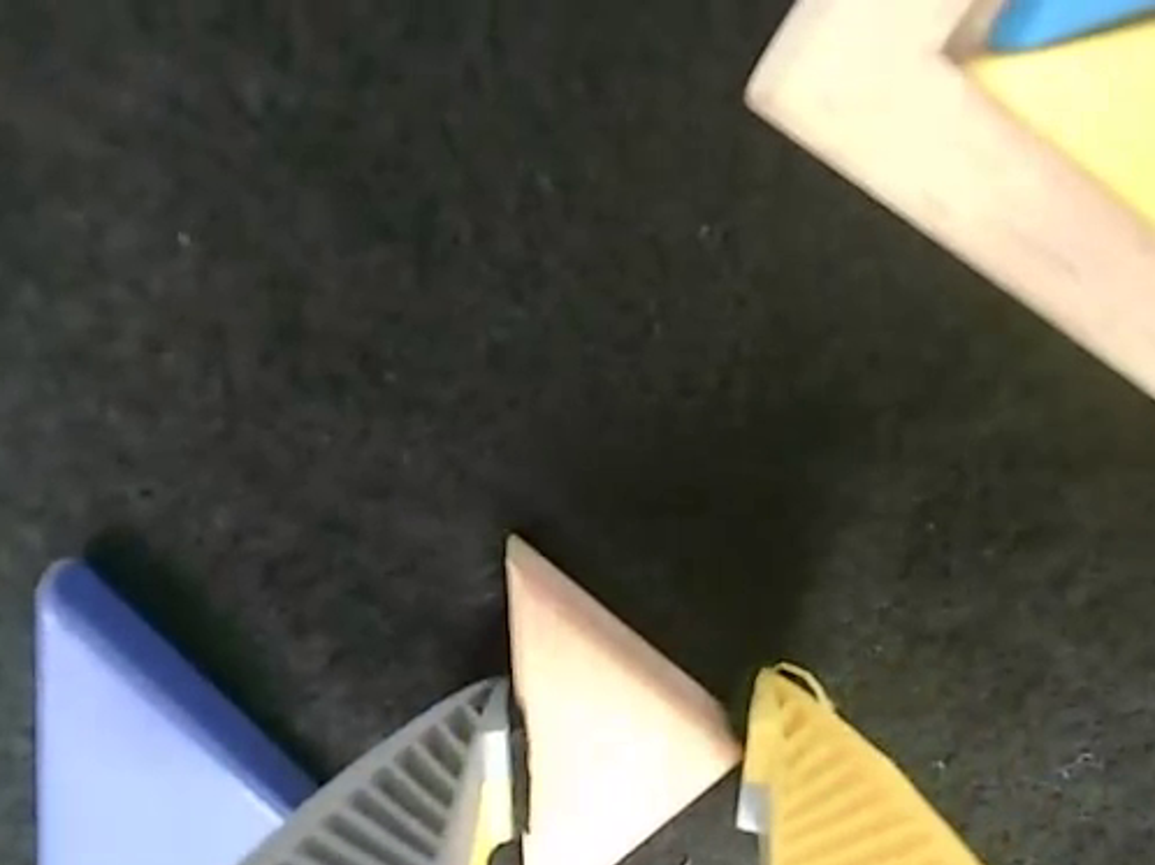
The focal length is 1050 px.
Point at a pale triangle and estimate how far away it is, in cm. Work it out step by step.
Position in the image: (601, 738)
Endpoints: (526, 732), (727, 720)
Apparent size = √((727 − 526)² + (732 − 720)²) = 201 px
Actual size ≈ 2.2 cm
Distance from the camera = focal length × actual size / apparent size = 1050 × 2.2 / 201 = 11.5 cm
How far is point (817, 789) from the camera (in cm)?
10.1
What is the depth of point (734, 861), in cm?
12.8
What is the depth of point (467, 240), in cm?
8.9
